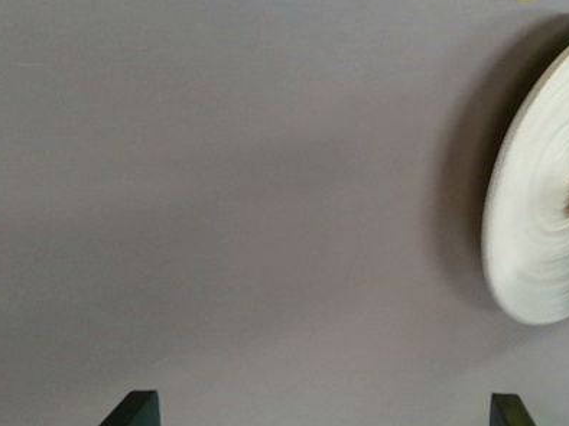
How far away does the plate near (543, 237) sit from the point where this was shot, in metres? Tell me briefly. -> The plate near (543, 237) lies at roughly 0.520m from the camera.
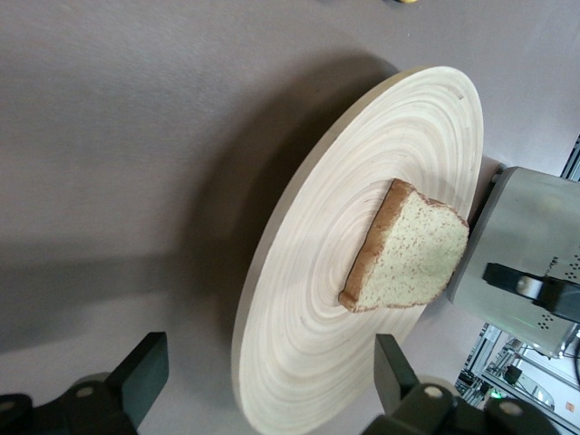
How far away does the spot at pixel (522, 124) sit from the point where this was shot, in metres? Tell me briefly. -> The spot at pixel (522, 124) lies at roughly 0.547m from the camera.
